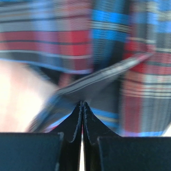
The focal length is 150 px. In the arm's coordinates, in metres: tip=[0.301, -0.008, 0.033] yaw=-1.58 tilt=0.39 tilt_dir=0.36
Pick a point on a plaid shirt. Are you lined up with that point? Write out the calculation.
Plaid shirt: at (158, 53)
Spot straight below the gripper: (87, 90)
Gap right in the picture: about 0.062 m
Gap up in the picture: about 0.053 m
Picture right, in the arm's axes = (cos(yaw), sin(yaw)) = (cos(-1.58), sin(-1.58)) = (-0.009, -1.000)
Picture up, in the arm's axes = (-sin(yaw), cos(yaw)) = (1.000, -0.009)
Move = gap right * picture right + gap up * picture up = 0.062 * (-0.009, -1.000) + 0.053 * (1.000, -0.009) = (0.052, -0.062) m
Goal = tip + move = (0.301, -0.008) + (0.052, -0.062) = (0.353, -0.070) m
Distance to move = sqrt(0.052^2 + (-0.062)^2) = 0.081 m
Lined up (within 0.02 m)? 0.081 >= 0.02, so no
